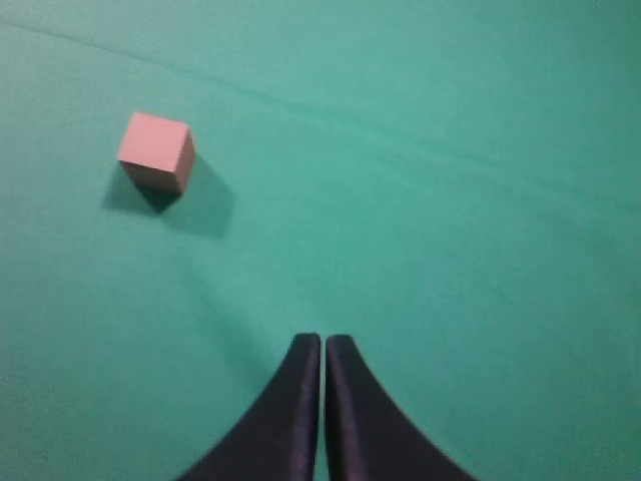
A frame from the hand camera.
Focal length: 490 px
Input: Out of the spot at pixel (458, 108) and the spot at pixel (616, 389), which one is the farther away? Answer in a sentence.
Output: Of the spot at pixel (458, 108) and the spot at pixel (616, 389), the camera is farther from the spot at pixel (458, 108).
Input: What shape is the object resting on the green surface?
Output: a cube
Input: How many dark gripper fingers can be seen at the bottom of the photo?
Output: two
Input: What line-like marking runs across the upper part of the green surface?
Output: a faint crease
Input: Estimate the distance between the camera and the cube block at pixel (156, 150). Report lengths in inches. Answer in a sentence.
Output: The cube block at pixel (156, 150) has a depth from the camera of 10.6 inches.
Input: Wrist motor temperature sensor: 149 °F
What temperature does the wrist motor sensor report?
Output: 149 °F
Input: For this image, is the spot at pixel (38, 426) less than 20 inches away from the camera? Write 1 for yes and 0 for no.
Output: 1
